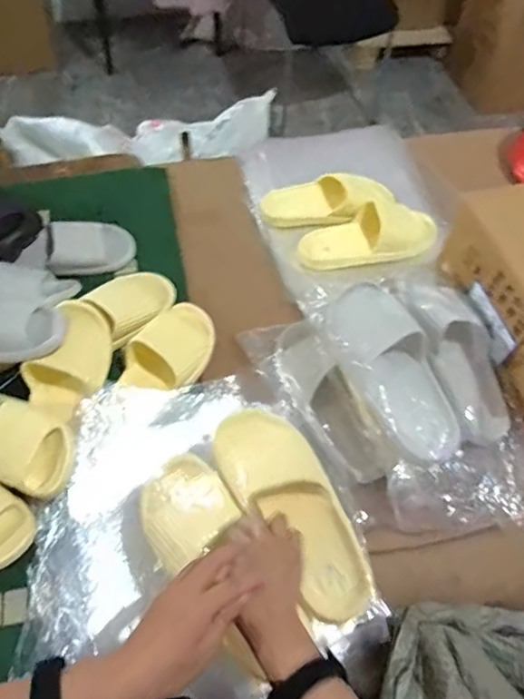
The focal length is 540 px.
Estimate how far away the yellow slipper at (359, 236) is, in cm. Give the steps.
Opposite edges: (297, 246), (436, 226)
Actual size across the view: about 24.6 cm
Size in pixels = sqrt((436 - 297)^2 + (246 - 226)^2) = 140 px
Distance = focal length * actual size / size in pixels = 540 * 24.6 / 140 = 94.9 cm
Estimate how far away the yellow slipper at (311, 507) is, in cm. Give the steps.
Opposite edges: (237, 412), (358, 616)
Actual size across the view: about 26.5 cm
Size in pixels = sqrt((358 - 237)^2 + (616 - 412)^2) = 237 px
Distance = focal length * actual size / size in pixels = 540 * 26.5 / 237 = 60.4 cm
